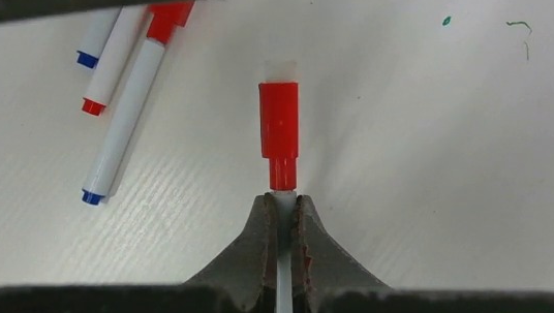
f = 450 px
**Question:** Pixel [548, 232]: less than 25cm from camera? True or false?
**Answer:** True

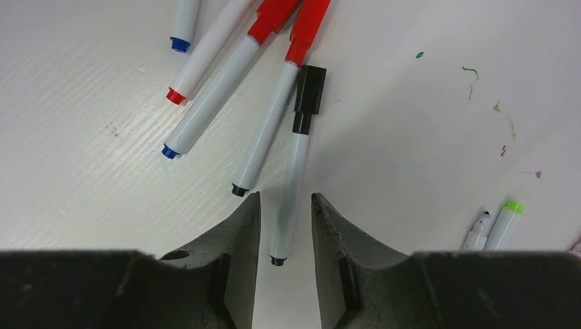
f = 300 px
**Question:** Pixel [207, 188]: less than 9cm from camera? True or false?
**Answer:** False

